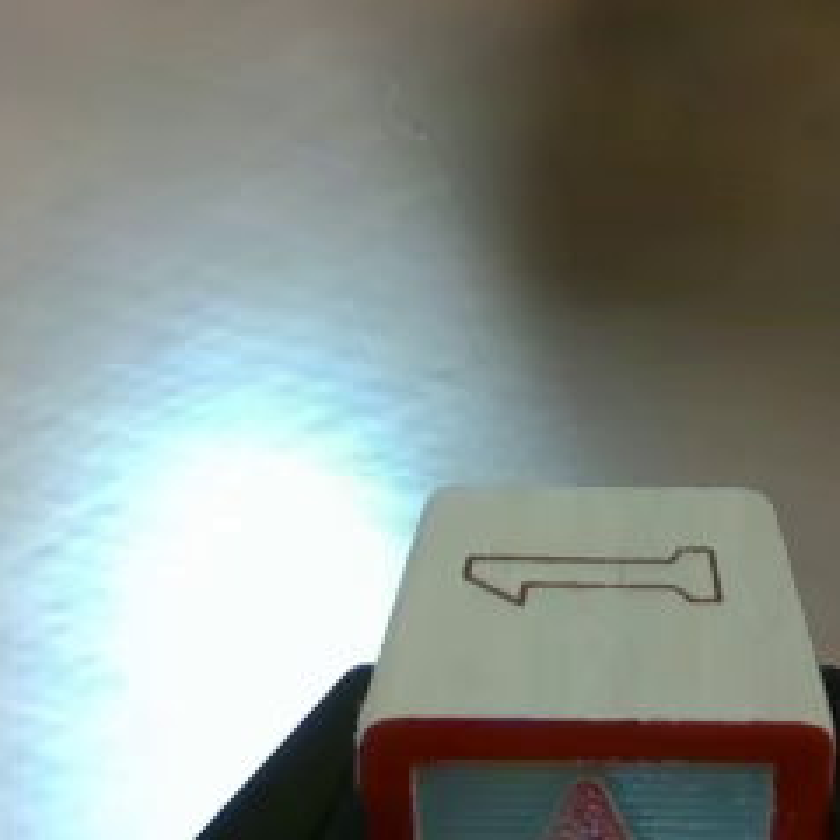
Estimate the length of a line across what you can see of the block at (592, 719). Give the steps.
Physical size ≈ 3.0 cm
Edges: (362, 719), (831, 719)
Apparent size = 831 - 362 = 469 px
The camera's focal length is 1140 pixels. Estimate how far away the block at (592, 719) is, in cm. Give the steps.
Depth = focal length * physical size / apparent size = 1140 * 3.0 / 469 = 7.3 cm
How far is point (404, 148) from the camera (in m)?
0.152
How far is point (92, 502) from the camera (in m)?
0.159
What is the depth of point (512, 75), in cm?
15.0
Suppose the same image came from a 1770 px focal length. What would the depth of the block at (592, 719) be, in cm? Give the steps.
Depth = focal length * physical size / apparent size = 1770 * 3.0 / 469 = 11.3 cm
